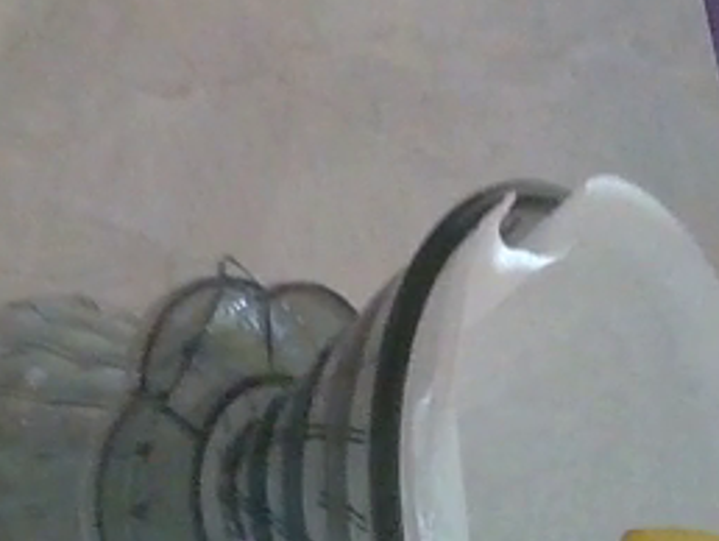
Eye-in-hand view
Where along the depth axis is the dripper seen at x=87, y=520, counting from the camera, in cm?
about 21.2 centimeters
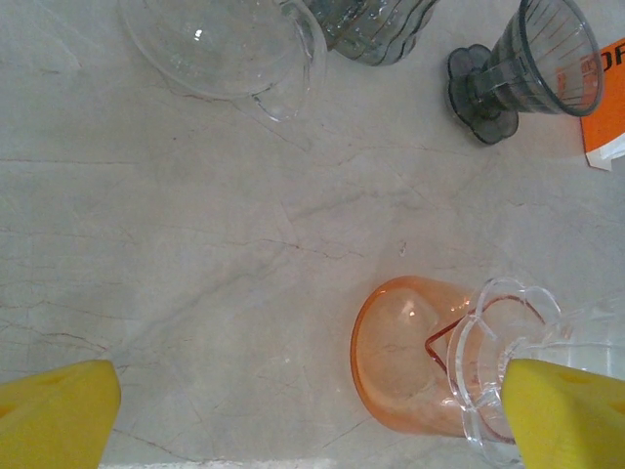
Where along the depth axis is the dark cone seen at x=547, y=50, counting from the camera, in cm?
about 32.7 centimeters
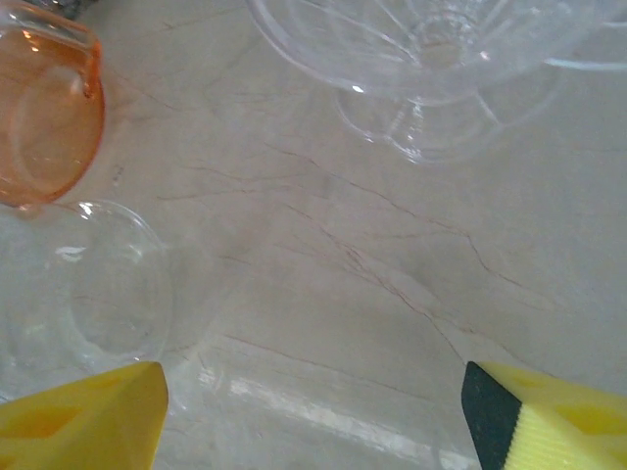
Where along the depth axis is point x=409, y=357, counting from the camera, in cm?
about 16.1 centimeters
